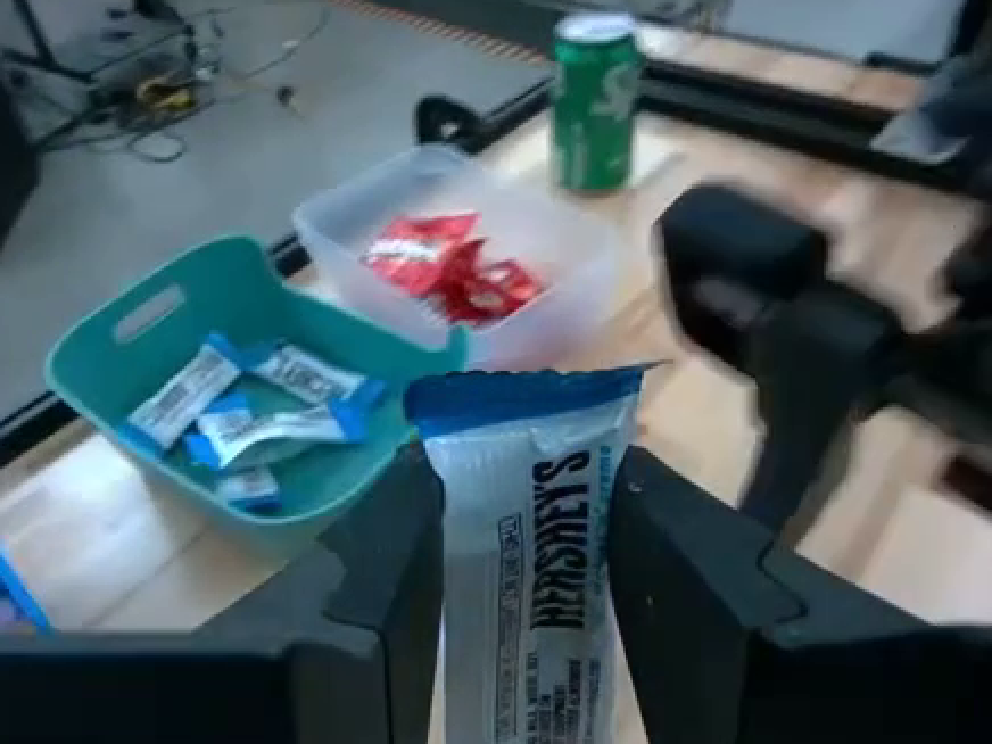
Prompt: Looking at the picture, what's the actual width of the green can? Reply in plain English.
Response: 2.3 in wide.

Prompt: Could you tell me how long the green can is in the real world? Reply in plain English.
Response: Probably 4.9 in.

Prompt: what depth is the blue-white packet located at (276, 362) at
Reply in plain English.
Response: Looks like 17.8 in.

